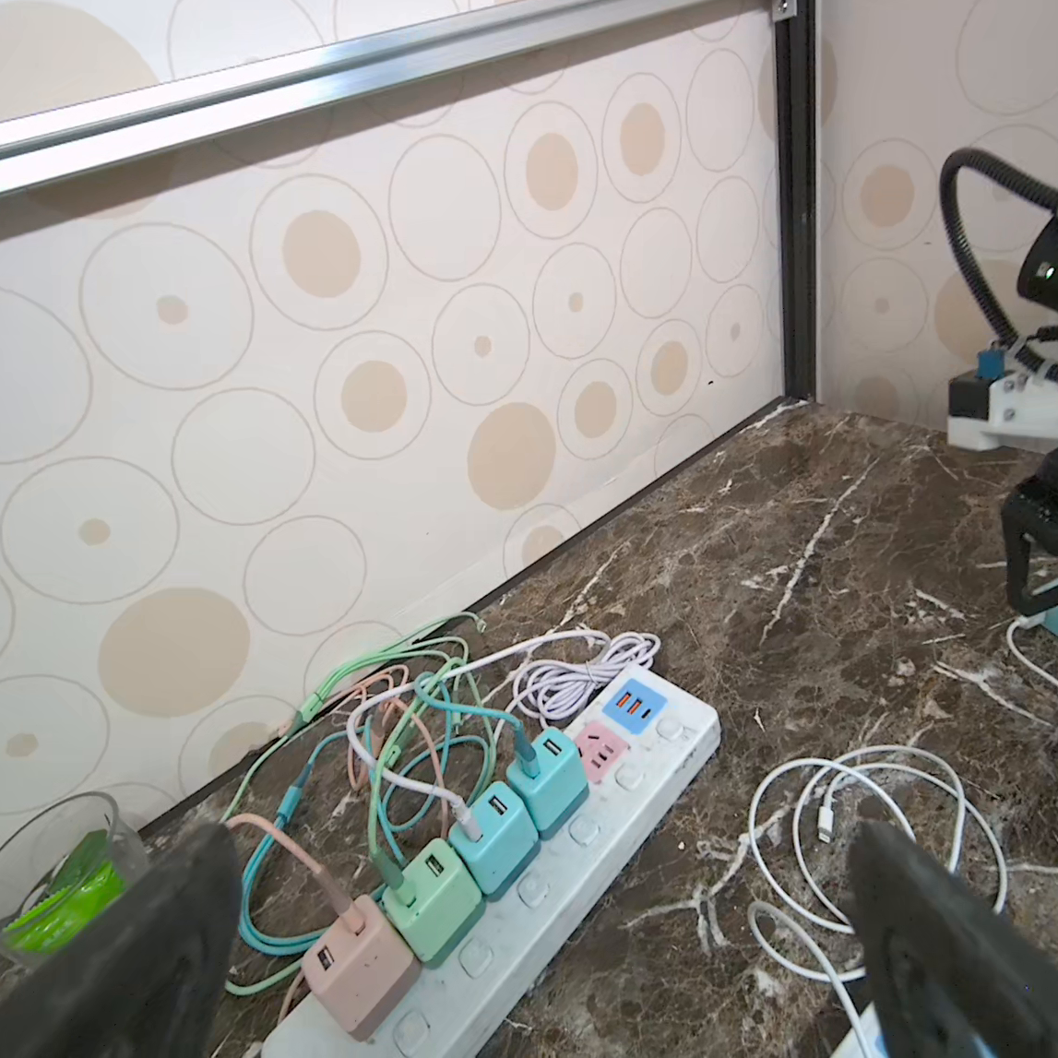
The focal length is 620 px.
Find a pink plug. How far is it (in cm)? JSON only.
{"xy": [353, 967], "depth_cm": 29.2}
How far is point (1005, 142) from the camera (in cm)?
56.5
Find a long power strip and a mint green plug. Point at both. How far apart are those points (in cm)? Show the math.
Long power strip: at (531, 920), depth ≈ 33.3 cm
Mint green plug: at (435, 894), depth ≈ 31.0 cm
Offset across the image ≈ 5.4 cm
Depth offset = 33.3 − 31.0 = 2.3 cm
Distance = √(offset across the image² + depth offset²) = √(5.4² + 2.3²) = 5.9 cm
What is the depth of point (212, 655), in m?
0.514
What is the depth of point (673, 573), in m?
0.578
